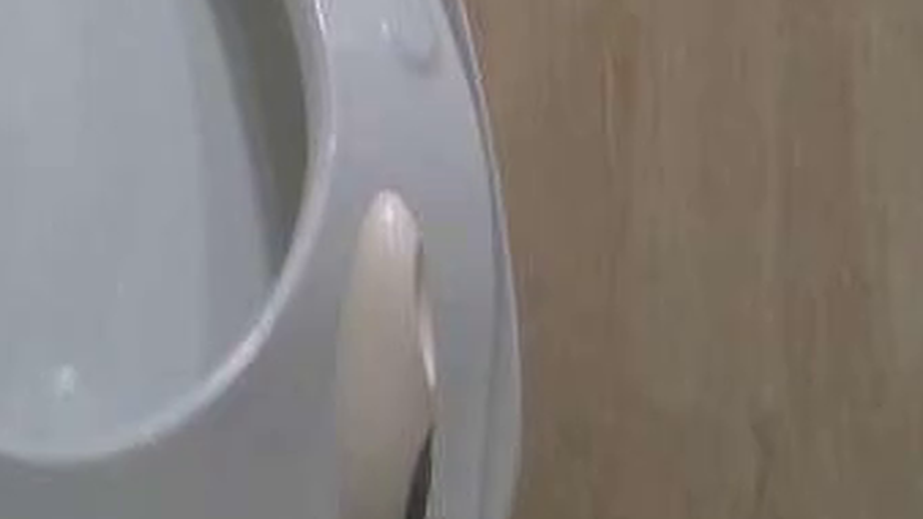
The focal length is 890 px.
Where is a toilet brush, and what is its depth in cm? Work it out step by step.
Pixel: (383, 359)
Opposite edges: (337, 439), (432, 439)
Size in the image = 432 − 337 = 95 px
Physical size ≈ 2.0 cm
Depth = focal length × physical size / size in the image = 890 × 2.0 / 95 = 18.7 cm
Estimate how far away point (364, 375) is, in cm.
18.5
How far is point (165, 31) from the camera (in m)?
0.366
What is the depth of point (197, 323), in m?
0.349
